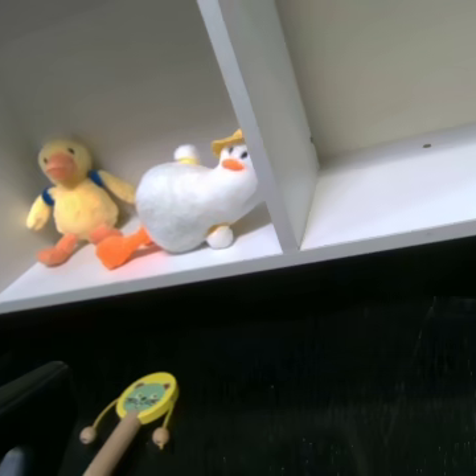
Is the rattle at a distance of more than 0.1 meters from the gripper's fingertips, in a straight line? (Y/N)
Y.
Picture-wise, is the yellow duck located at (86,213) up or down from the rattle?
up
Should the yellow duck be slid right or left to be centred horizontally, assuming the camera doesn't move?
right
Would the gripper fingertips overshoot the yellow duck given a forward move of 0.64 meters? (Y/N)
Y.
